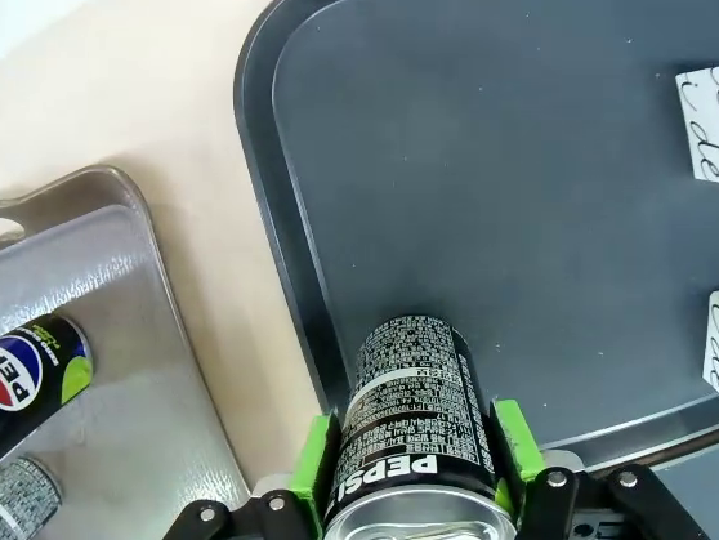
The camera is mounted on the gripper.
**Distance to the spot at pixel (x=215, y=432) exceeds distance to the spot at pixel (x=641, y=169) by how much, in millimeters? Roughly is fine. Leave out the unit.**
58

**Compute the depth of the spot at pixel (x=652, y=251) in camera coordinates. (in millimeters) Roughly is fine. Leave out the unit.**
194

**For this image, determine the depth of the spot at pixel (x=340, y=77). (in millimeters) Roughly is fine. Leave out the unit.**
191

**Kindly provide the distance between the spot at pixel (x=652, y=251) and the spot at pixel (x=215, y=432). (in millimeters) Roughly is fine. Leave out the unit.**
249

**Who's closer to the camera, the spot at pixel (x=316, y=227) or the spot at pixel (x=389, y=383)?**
spot at pixel (x=389, y=383)

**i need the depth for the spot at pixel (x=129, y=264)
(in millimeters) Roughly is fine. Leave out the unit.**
223

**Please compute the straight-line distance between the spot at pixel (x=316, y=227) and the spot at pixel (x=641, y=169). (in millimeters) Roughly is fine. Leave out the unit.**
153

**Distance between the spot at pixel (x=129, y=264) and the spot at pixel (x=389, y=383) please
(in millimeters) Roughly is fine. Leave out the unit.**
160

